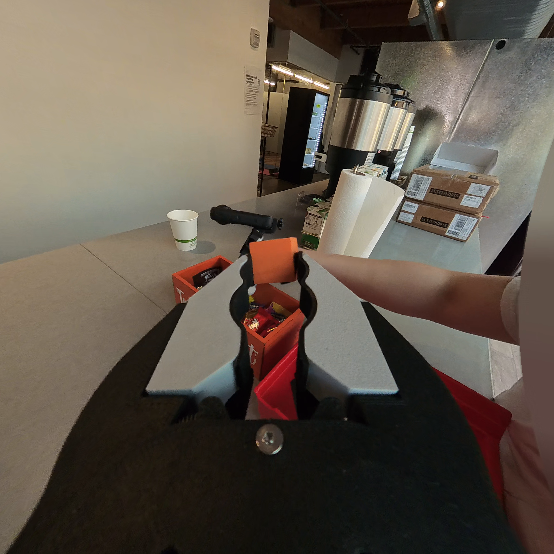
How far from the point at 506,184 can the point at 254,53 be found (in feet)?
8.662

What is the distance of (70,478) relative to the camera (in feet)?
0.157

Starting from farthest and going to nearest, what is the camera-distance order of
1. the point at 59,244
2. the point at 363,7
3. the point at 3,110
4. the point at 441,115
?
the point at 363,7 → the point at 59,244 → the point at 441,115 → the point at 3,110

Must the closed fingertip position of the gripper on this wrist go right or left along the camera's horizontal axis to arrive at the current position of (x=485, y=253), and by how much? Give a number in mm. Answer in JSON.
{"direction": "right", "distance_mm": 1694}

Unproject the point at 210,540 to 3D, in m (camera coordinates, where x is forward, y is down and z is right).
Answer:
(0.038, 0.043, -0.011)

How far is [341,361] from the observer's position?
71 millimetres

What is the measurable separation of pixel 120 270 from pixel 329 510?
729mm

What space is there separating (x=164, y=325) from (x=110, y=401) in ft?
0.091

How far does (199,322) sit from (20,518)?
38.9 cm

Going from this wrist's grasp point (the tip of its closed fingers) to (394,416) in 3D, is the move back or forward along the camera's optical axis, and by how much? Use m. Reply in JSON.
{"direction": "back", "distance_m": 0.095}

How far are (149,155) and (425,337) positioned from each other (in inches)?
96.28

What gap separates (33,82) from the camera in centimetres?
137.9

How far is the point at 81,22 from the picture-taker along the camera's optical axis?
142.7 cm

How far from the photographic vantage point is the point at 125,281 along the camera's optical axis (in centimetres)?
59.2

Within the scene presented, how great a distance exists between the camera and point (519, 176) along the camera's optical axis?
1597mm

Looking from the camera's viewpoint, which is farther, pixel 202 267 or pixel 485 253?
pixel 485 253

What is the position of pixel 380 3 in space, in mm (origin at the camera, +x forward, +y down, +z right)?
(4285, -5035, 1907)

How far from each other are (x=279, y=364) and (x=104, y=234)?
7.710 feet

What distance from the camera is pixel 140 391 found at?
0.208 ft

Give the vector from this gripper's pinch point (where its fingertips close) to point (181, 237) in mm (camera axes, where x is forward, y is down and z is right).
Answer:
(565, -106, -295)

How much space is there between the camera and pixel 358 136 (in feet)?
3.371

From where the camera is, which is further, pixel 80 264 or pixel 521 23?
pixel 521 23

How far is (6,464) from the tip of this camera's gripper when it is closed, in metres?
0.435

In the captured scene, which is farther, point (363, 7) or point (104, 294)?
point (363, 7)

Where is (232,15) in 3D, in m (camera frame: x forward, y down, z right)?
(2.113, -2.380, -0.403)

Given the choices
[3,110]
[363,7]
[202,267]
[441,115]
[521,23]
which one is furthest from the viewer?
[363,7]

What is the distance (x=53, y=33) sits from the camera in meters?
1.362
